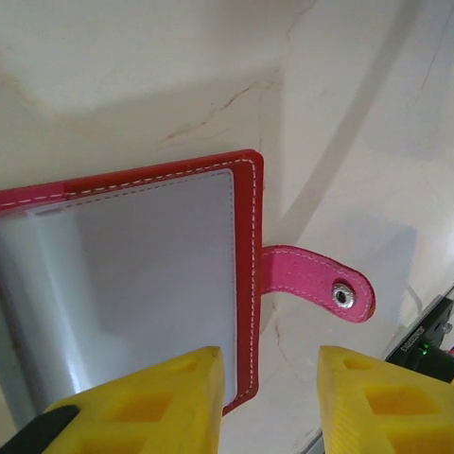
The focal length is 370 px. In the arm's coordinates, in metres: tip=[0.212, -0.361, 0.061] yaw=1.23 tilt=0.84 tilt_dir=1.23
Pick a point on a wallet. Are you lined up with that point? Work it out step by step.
Wallet: at (128, 270)
Going straight down, the gripper lands at: (188, 309)
Error right in the image ≈ -0.016 m
Error up in the image ≈ 0.021 m
Image right, in the arm's axes = (cos(yaw), sin(yaw)) = (cos(1.23), sin(1.23)) = (0.334, 0.942)
Image up, in the arm's axes = (-sin(yaw), cos(yaw)) = (-0.942, 0.334)
Move = error right × image right + error up × image up = -0.016 × (0.334, 0.942) + 0.021 × (-0.942, 0.334) = (-0.025, -0.008) m
New position = tip + move = (0.212, -0.361) + (-0.025, -0.008) = (0.187, -0.369) m
Distance to move = √((-0.025)² + (-0.008)²) = 0.026 m
Lined up (within 0.02 m)? 0.026 ≥ 0.02, so no
